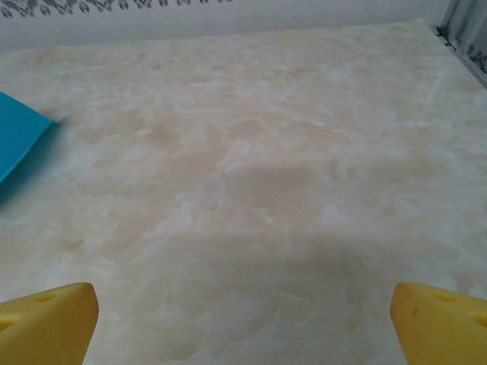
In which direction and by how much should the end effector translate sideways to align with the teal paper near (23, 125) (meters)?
That's 0.208 m left.
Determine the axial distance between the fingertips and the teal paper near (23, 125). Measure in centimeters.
Roughly 20.9 cm ahead of the tips.
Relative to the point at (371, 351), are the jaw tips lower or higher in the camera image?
In the camera image, the jaw tips appear higher than the point at (371, 351).
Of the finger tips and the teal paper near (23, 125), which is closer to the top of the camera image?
The teal paper near (23, 125) is closer to the top edge than the finger tips.
